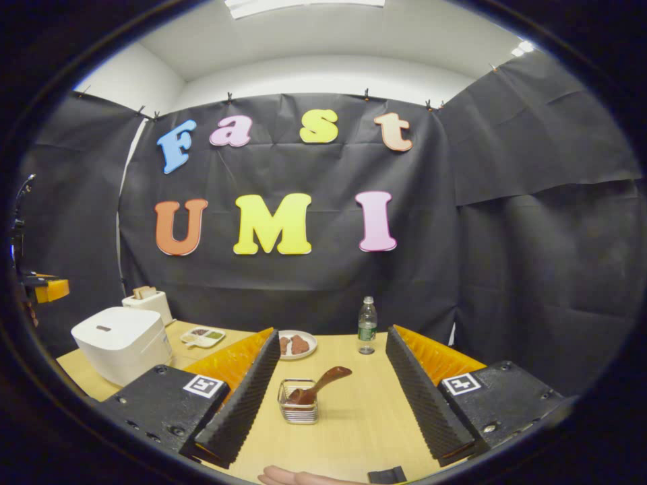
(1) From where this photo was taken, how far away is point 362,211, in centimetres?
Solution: Approximately 93.4 centimetres.
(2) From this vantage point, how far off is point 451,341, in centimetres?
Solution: Approximately 88.5 centimetres.
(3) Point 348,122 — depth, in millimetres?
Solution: Approximately 967 millimetres.
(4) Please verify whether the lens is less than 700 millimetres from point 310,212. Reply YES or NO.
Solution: NO.
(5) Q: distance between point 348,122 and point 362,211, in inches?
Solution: Approximately 22.1 inches.
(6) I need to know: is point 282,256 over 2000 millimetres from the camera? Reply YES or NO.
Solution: NO.
